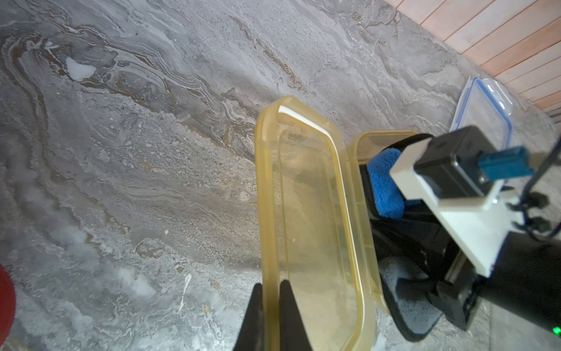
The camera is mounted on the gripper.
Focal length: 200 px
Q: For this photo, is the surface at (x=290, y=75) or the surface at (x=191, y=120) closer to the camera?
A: The surface at (x=191, y=120)
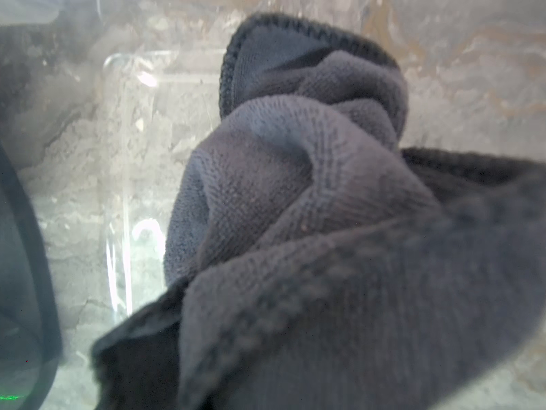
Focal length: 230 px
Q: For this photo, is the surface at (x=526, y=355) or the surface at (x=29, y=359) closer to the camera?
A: The surface at (x=526, y=355)
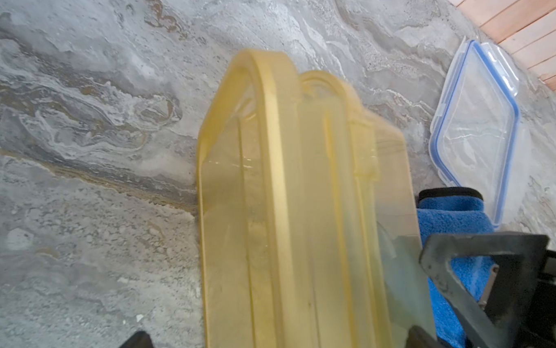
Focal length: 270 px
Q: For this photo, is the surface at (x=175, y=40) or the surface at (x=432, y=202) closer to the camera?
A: The surface at (x=175, y=40)
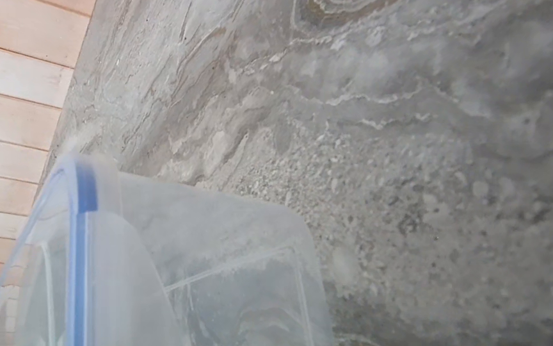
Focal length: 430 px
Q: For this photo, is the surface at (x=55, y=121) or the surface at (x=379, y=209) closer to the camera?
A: The surface at (x=379, y=209)
